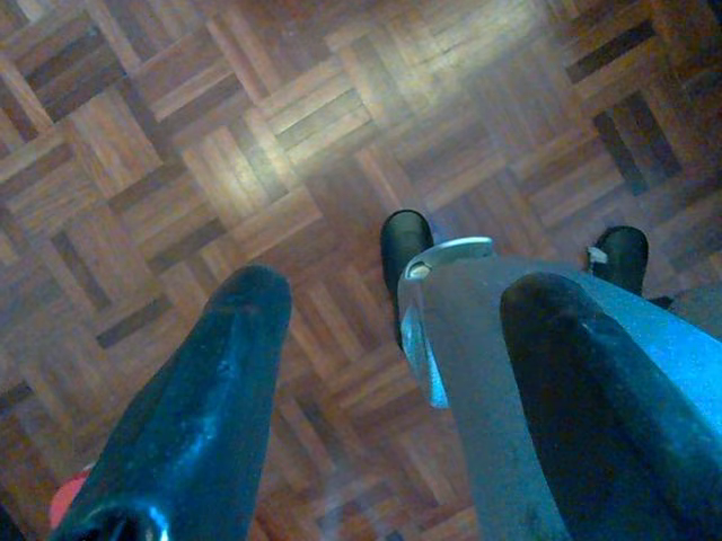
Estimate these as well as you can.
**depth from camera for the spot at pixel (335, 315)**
651 millimetres

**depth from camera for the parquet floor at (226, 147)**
625 millimetres

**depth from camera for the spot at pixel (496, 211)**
628 millimetres

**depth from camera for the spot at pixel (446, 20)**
600 millimetres

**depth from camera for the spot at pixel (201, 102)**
619 millimetres

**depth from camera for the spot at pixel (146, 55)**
613 millimetres

